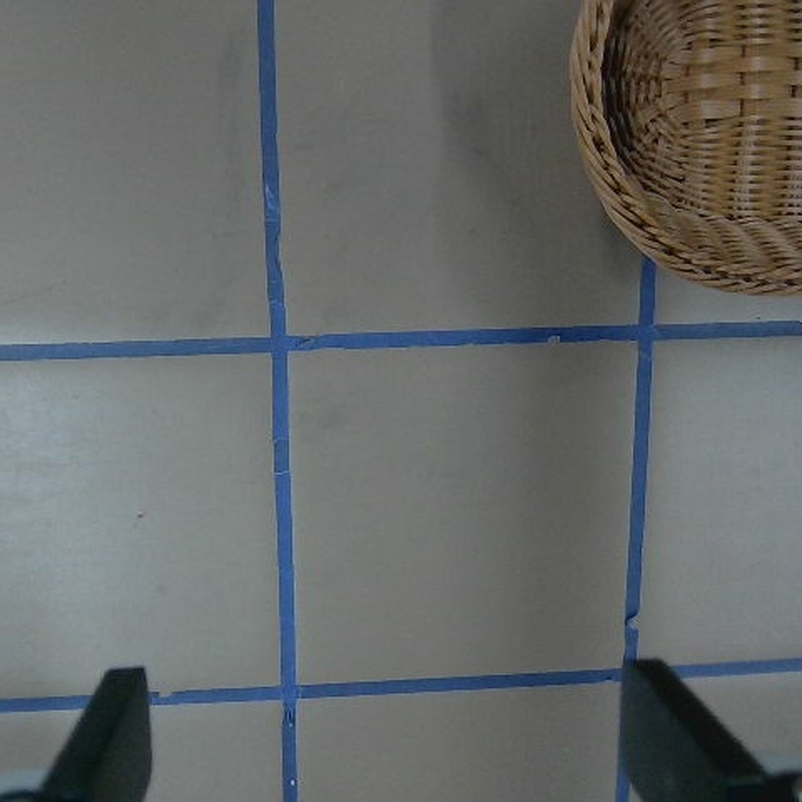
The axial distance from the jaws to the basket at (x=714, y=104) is 33 centimeters.
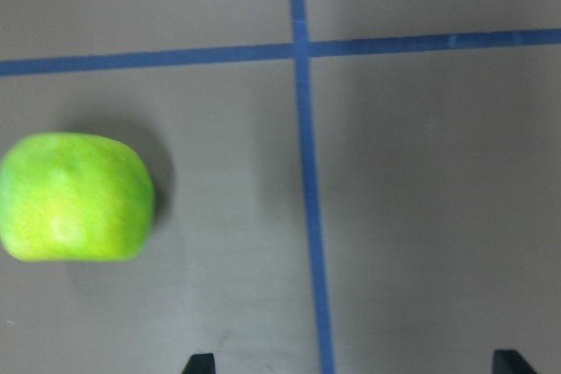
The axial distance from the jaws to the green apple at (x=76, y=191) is 7 centimeters.
